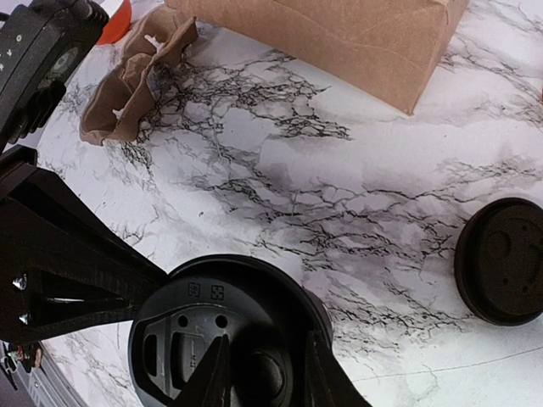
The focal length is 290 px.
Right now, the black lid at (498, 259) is 16 cm from the gripper tips.
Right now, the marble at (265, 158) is 18 cm from the gripper tips.
